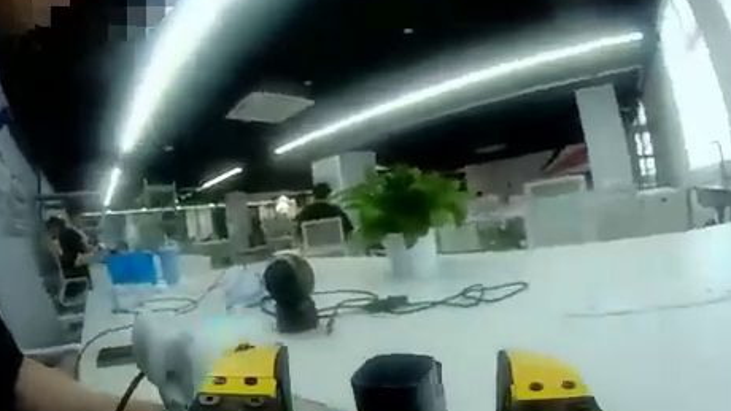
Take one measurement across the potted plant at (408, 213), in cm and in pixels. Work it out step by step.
Real span ~ 28.0 cm
Endpoints: (372, 245), (449, 178)
Span in the image = sqrt((449 - 372)**2 + (245 - 178)**2) = 102 px
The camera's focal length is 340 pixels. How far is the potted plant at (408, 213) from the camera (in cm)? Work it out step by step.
Distance = focal length * real span / span in the image = 340 * 28.0 / 102 = 93.3 cm
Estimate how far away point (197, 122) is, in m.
3.914
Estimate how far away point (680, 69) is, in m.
2.491
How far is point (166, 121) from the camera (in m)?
3.620
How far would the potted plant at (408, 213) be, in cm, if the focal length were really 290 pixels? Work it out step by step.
Distance = focal length * real span / span in the image = 290 * 28.0 / 102 = 79.6 cm
